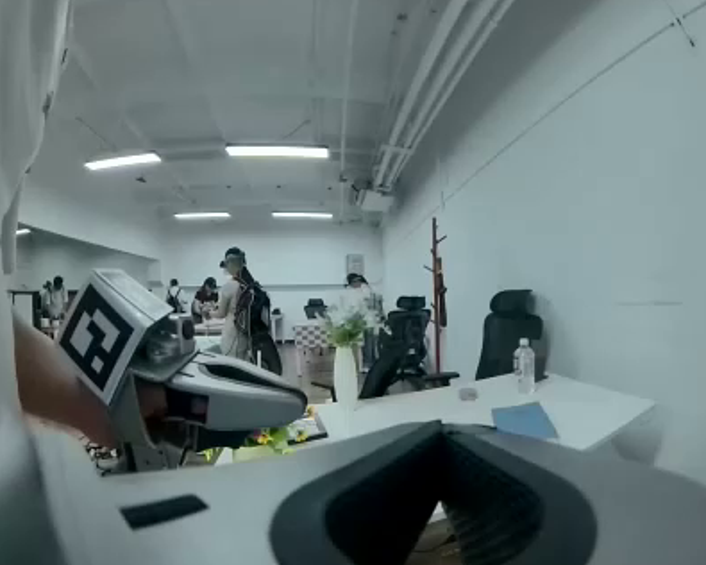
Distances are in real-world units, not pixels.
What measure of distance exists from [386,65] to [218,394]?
3.329 meters

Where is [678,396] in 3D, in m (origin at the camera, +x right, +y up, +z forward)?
(1.053, -0.413, 0.429)

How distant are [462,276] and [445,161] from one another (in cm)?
127.0

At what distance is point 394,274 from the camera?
494.9 cm

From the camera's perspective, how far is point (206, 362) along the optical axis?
9.71 inches

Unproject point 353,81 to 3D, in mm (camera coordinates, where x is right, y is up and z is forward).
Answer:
(-137, 2292, 2757)

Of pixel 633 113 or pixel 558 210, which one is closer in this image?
pixel 633 113

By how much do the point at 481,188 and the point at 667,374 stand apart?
69.51 inches

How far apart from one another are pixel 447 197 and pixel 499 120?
1.039 metres

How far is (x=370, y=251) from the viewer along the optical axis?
577.6 cm

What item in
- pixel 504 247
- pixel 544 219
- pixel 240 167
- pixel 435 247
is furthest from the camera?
pixel 240 167

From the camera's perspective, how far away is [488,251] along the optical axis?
178.5cm

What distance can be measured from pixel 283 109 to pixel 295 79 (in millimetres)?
575

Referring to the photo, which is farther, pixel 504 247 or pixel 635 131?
pixel 504 247

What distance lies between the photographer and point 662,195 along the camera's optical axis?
1.658ft

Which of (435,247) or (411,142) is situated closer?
(435,247)

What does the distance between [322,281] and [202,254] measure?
8.899 feet

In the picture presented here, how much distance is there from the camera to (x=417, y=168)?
360.5 cm

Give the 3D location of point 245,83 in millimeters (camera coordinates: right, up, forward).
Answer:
(-1374, 2231, 2786)

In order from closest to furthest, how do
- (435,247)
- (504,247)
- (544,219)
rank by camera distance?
(544,219) < (504,247) < (435,247)

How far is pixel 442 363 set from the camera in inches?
109.65

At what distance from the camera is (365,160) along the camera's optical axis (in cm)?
429.1

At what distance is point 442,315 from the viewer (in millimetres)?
1854
